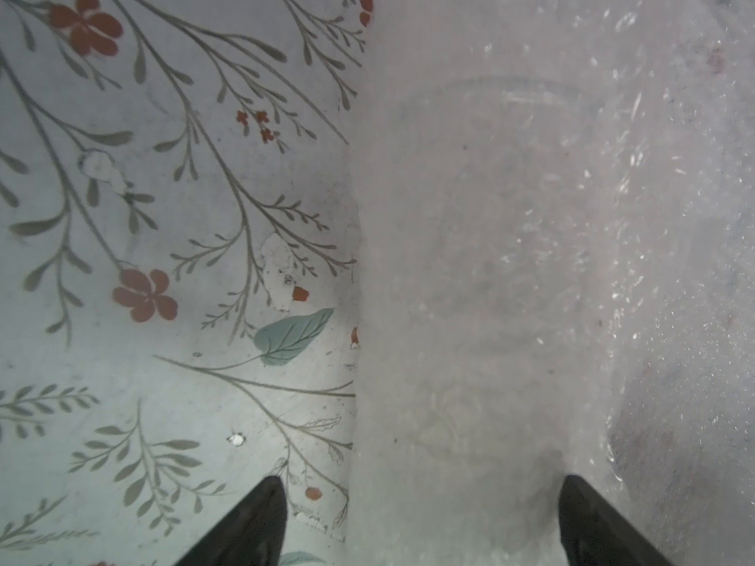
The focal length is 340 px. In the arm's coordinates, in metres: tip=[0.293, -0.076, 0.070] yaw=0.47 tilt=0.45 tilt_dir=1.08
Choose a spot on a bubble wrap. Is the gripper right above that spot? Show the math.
Bubble wrap: at (633, 178)
Where the gripper would land: (374, 392)
Error right in the image ≈ 0.141 m
Error up in the image ≈ 0.091 m
Image right, in the arm's axes = (cos(yaw), sin(yaw)) = (cos(0.47), sin(0.47)) = (0.892, 0.453)
Image up, in the arm's axes = (-sin(yaw), cos(yaw)) = (-0.453, 0.892)
Move = error right × image right + error up × image up = 0.141 × (0.892, 0.453) + 0.091 × (-0.453, 0.892) = (0.085, 0.145) m
Goal = tip + move = (0.293, -0.076) + (0.085, 0.145) = (0.378, 0.069) m
Length of the move = √(0.085² + 0.145²) = 0.168 m
Lined up (within 0.02 m)? 0.168 ≥ 0.02, so no
